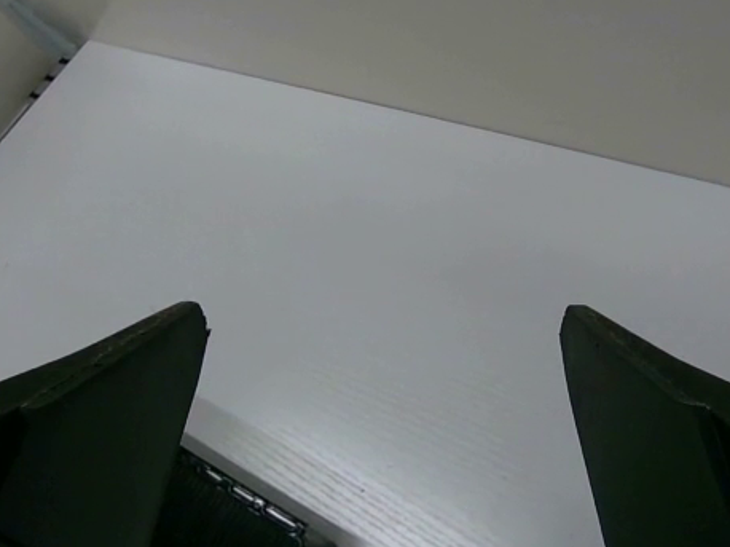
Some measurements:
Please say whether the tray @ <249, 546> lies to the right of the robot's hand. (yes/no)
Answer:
no
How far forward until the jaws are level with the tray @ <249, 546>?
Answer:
Moving straight along its axis, the tool tip reaches the level of the tray @ <249, 546> after 0.5 inches.
